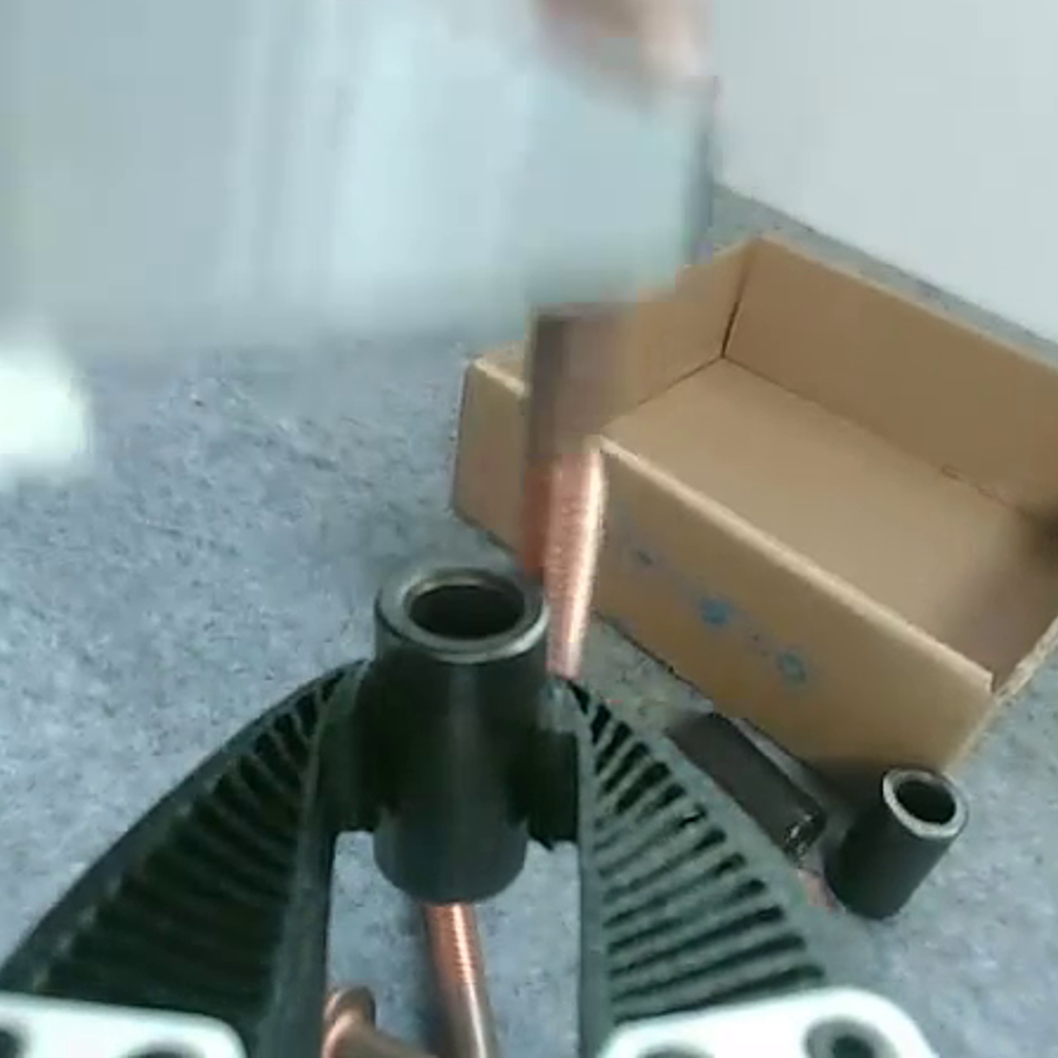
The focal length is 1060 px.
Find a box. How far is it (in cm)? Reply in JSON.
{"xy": [872, 504], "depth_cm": 34.4}
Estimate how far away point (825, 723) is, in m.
0.247
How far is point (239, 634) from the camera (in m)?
0.270
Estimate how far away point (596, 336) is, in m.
0.118
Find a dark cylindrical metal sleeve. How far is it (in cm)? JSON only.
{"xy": [908, 827], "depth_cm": 21.3}
